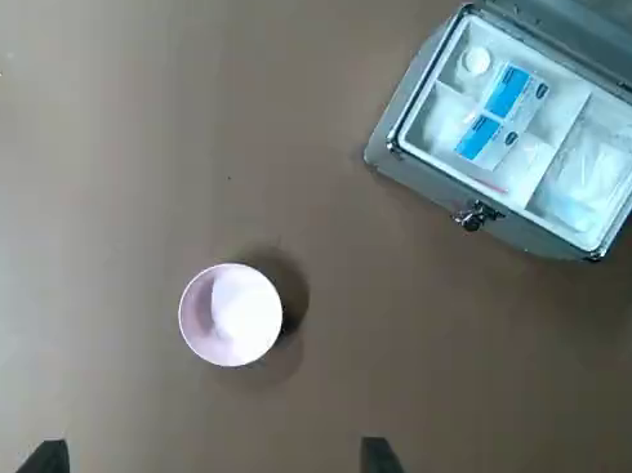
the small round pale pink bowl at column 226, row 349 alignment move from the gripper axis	left 1.8 centimeters; down 9.4 centimeters
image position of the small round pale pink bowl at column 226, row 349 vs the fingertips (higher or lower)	higher
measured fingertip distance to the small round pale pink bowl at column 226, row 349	44.9 centimeters
